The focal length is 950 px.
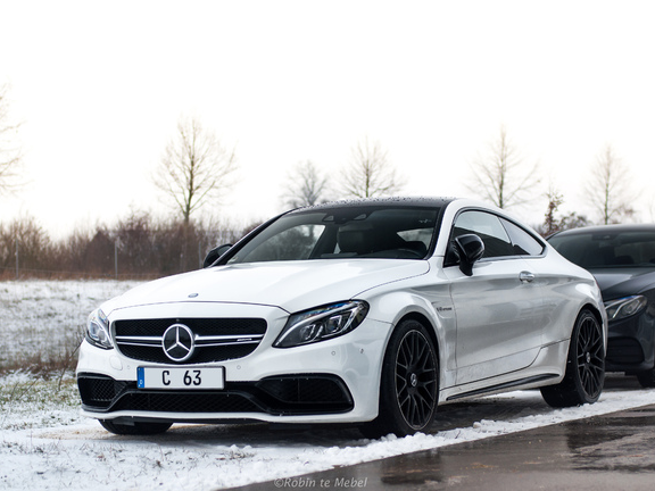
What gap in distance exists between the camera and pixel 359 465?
4.68 m

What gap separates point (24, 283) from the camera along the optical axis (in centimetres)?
3329

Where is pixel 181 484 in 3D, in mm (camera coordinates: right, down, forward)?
(-653, 1070, 4237)

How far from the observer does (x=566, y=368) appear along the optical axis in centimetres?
752

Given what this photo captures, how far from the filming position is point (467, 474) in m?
4.40

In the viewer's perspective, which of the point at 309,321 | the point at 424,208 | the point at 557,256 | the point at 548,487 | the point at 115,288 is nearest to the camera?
the point at 548,487

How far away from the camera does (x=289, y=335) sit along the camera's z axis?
17.1ft

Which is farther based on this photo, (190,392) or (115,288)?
(115,288)

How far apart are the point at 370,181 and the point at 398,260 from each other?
40294 mm

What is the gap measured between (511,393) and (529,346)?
2.02 m

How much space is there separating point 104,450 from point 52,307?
23.8 m

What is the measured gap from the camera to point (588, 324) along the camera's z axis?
26.1 feet

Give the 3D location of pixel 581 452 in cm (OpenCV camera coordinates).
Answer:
(133, 109, 498)

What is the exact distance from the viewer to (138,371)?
552cm

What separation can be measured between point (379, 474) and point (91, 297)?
2753cm

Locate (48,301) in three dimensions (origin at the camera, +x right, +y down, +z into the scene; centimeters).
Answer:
(-861, 174, 2921)

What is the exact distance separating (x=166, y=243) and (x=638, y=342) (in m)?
34.0

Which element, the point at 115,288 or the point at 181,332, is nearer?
the point at 181,332

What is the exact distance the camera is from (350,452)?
4923 mm

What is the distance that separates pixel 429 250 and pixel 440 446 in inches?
58.9

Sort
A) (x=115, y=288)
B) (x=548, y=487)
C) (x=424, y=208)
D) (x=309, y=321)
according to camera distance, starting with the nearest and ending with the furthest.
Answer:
(x=548, y=487) < (x=309, y=321) < (x=424, y=208) < (x=115, y=288)

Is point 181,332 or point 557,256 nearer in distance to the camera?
point 181,332

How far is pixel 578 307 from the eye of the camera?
772 cm
